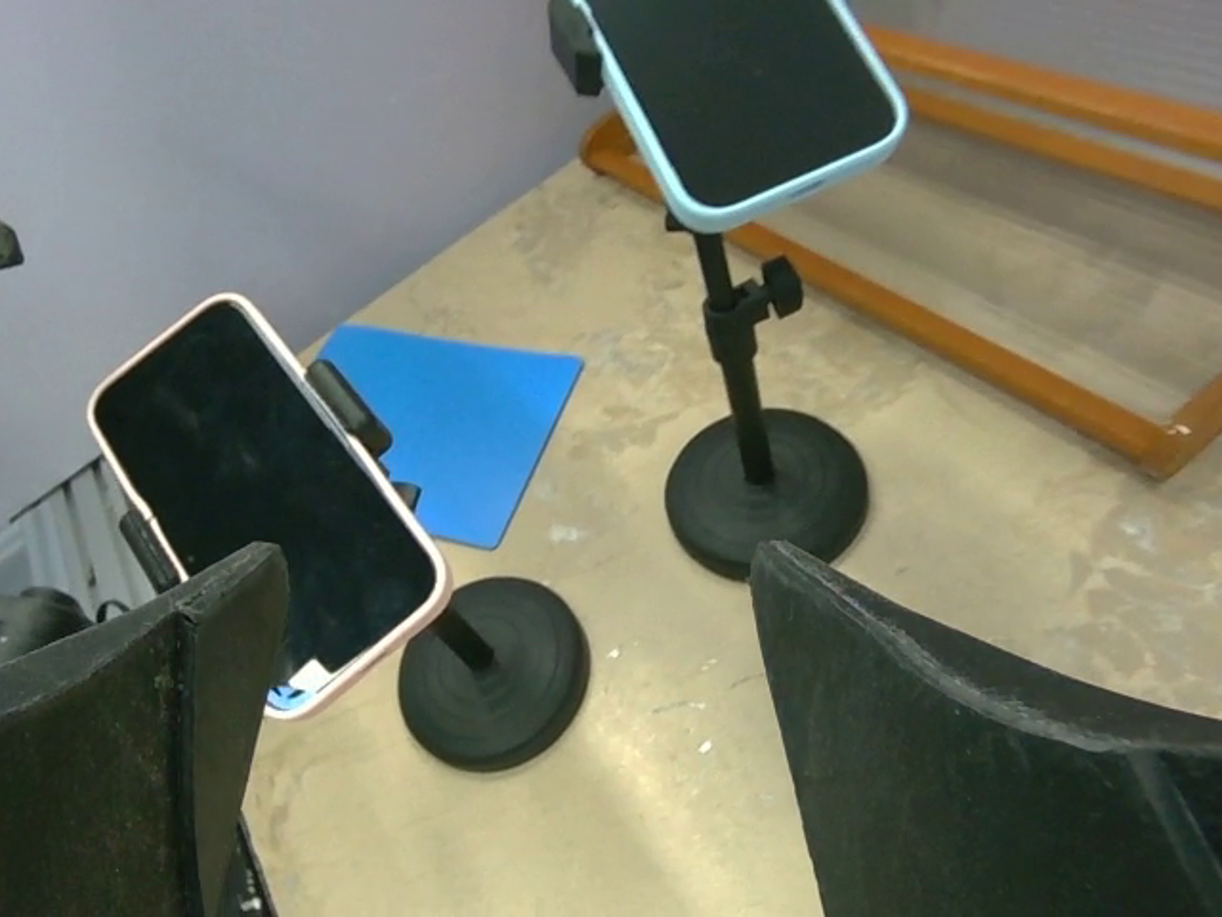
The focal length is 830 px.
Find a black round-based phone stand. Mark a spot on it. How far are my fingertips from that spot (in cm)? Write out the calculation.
Where the fingertips would meet: pixel (518, 557), depth ~ 15.0 cm
Black round-based phone stand: pixel (497, 663), depth ~ 45.4 cm
Forward = object depth - fingertip depth = 45.4 - 15.0 = 30.4 cm
Right of the fingertips ~ -1.5 cm
Down from the fingertips ~ 8.9 cm
Straight-line distance = sqrt(forward**2 + right**2 + down**2) = sqrt(30.4**2 + (-1.5)**2 + 8.9**2) = 31.7 cm
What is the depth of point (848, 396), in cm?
49.9
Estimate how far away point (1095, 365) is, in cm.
45.6
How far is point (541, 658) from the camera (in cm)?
44.8
